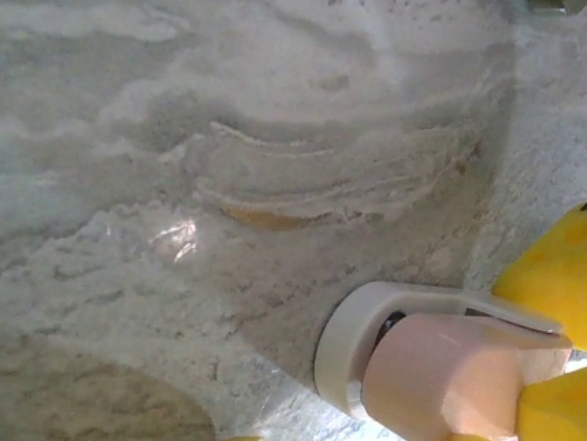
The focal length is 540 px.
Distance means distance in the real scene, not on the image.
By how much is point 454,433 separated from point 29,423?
6.3cm

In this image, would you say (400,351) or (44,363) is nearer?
(44,363)

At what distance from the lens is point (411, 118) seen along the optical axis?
0.103 metres

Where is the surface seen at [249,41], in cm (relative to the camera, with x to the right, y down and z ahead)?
(-0.6, -2.4, 7.4)

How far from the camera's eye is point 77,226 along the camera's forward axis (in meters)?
0.063

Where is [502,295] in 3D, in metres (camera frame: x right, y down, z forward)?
(0.056, 0.020, 0.139)

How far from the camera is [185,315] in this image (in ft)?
0.252

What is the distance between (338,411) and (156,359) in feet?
0.161

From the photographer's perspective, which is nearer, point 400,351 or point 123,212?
point 123,212

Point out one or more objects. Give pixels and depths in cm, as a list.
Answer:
- stapler (438, 378): 8.6 cm

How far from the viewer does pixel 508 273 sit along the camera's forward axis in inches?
5.59

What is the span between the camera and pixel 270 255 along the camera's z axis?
85mm

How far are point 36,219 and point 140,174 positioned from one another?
13mm

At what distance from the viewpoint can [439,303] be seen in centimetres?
11.2

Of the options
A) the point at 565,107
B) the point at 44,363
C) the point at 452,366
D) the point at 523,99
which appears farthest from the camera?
the point at 565,107

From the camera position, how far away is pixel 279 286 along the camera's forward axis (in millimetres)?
89

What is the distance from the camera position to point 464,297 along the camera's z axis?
0.389 feet
